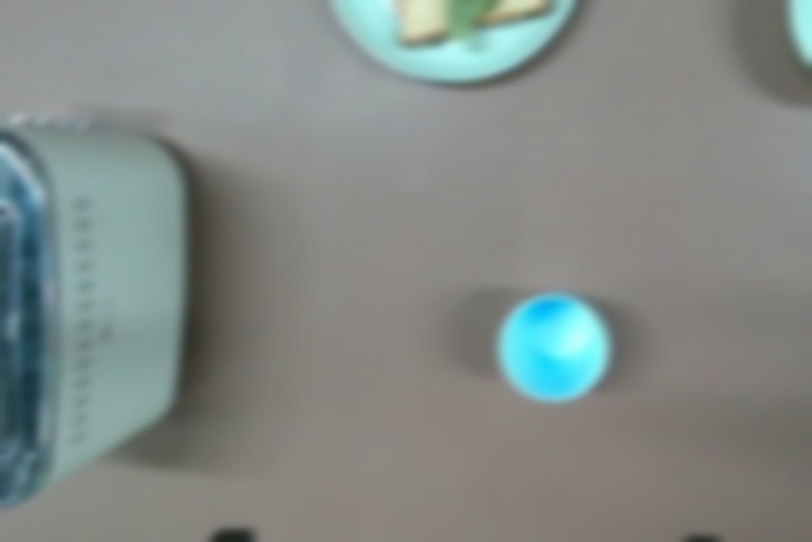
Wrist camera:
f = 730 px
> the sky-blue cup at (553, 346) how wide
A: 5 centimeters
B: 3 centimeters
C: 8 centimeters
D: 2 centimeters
C
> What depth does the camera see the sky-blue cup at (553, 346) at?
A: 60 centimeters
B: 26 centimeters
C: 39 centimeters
A
